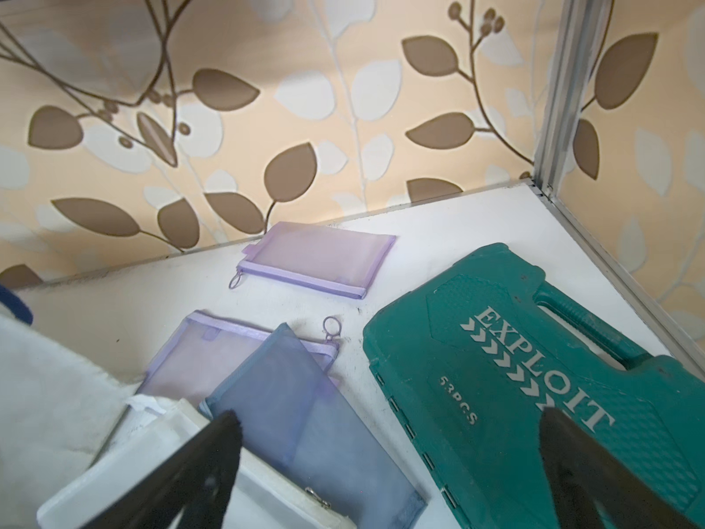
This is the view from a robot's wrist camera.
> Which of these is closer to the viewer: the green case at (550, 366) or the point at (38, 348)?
the green case at (550, 366)
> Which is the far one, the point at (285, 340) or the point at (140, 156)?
the point at (140, 156)
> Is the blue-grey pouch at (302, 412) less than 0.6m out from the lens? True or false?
true
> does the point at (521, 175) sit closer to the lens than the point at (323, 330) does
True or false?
false
